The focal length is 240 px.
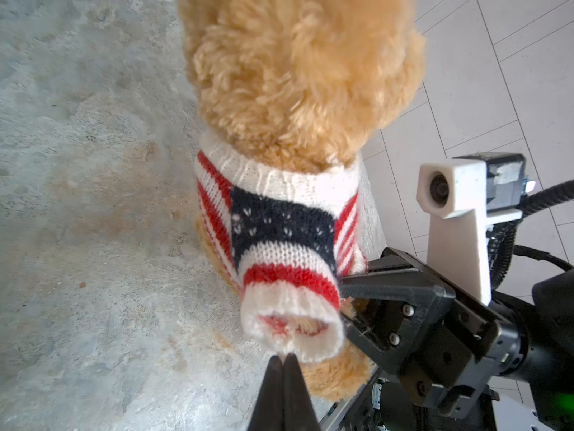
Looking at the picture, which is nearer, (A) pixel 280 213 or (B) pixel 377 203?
(A) pixel 280 213

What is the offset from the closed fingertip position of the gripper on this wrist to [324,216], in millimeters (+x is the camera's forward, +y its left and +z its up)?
(15, -19, 55)

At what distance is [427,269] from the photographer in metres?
0.171

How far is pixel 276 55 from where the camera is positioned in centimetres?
8.3

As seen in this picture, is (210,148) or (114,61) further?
(114,61)

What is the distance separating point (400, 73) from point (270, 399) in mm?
116

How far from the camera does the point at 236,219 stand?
10.3 cm

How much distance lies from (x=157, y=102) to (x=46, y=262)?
0.546 feet

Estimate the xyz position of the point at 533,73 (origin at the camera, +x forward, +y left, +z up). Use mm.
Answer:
(511, -496, 267)

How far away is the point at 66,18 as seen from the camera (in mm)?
208

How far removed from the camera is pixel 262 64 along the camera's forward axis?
0.276 feet

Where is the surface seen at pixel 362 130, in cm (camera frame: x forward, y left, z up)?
(10.2, -3.1, 3.2)

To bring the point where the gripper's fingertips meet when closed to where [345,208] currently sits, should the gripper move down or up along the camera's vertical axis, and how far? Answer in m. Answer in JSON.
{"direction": "up", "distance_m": 0.059}

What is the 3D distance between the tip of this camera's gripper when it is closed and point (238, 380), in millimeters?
172

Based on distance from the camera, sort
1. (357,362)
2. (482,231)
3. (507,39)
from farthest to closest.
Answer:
(507,39)
(357,362)
(482,231)

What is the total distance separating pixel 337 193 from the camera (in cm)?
11.0

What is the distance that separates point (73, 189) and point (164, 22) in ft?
0.713

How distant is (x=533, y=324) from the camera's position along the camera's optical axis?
0.173 meters

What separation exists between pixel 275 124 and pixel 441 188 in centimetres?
12.2

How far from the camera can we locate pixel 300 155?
9.9cm

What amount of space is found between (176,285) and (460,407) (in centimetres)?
22.0

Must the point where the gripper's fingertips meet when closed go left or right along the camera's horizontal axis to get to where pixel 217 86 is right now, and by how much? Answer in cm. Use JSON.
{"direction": "left", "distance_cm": 2.3}

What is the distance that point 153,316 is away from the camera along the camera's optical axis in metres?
0.190

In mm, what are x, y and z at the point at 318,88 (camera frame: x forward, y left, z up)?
(88, -11, 42)

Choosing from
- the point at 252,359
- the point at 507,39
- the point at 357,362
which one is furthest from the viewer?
the point at 507,39

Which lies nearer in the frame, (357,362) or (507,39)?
(357,362)

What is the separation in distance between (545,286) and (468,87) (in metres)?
0.568
